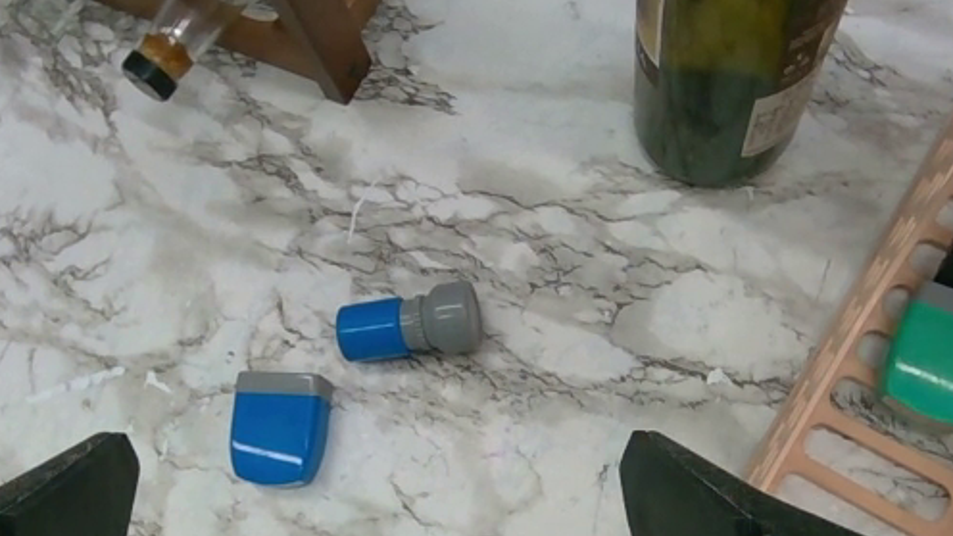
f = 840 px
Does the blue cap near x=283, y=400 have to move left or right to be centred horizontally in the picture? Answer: right
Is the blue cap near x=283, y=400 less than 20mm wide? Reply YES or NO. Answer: NO
